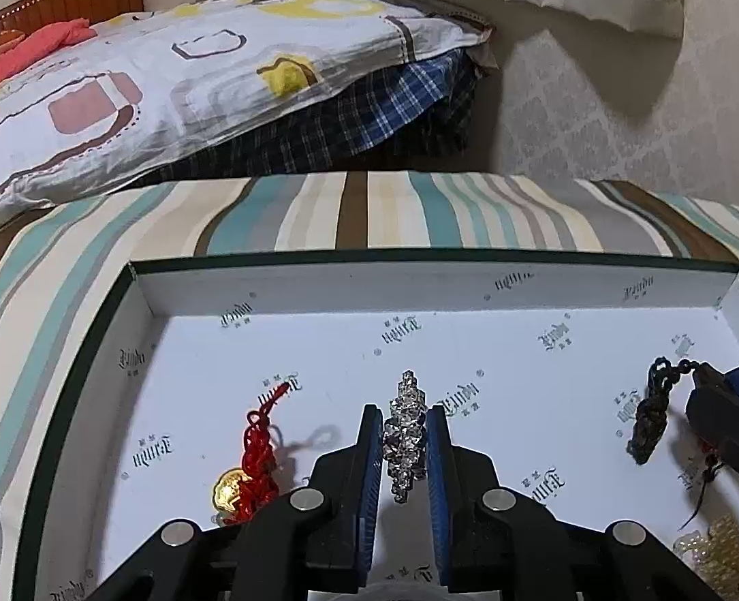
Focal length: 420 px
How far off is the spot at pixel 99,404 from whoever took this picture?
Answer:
14 centimetres
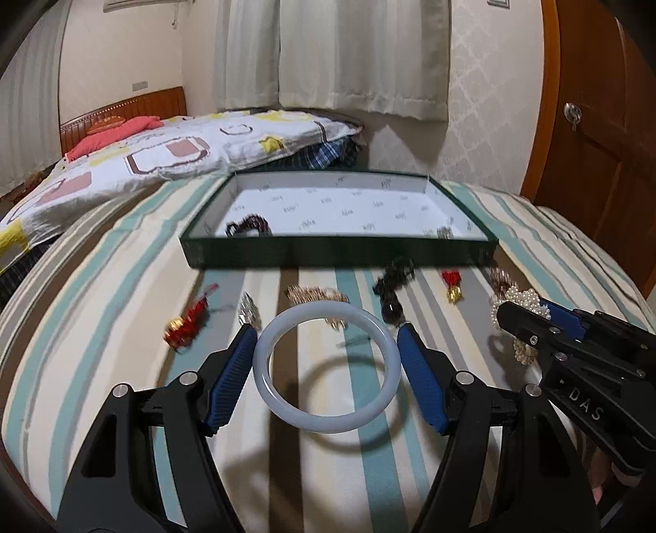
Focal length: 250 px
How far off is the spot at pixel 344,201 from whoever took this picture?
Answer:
36 centimetres
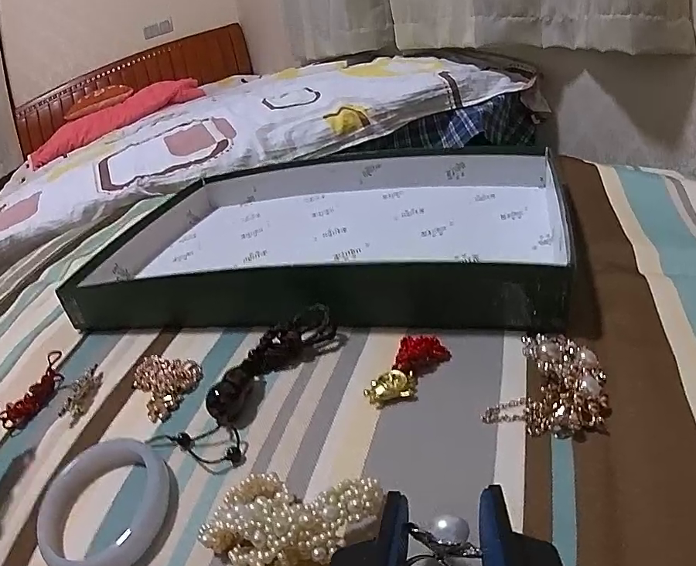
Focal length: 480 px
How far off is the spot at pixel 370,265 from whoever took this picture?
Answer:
21 centimetres
